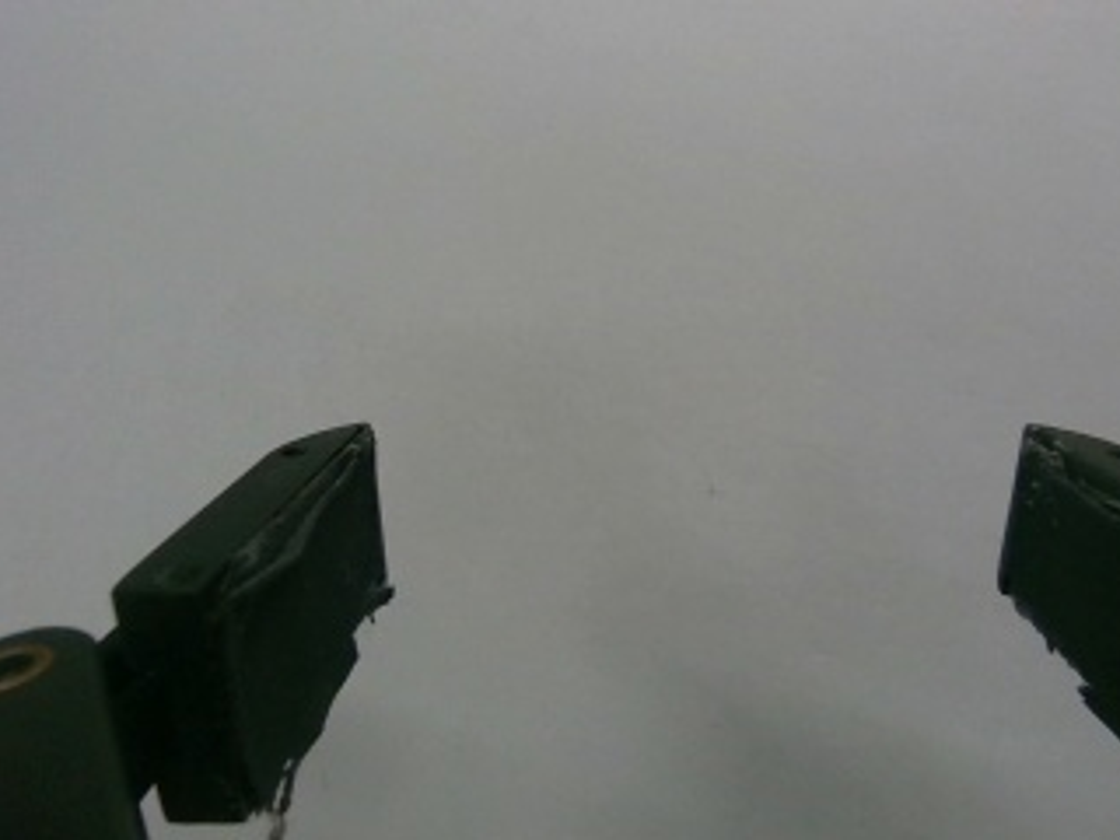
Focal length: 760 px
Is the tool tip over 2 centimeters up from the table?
Yes
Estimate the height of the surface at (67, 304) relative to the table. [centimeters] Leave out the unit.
0.0
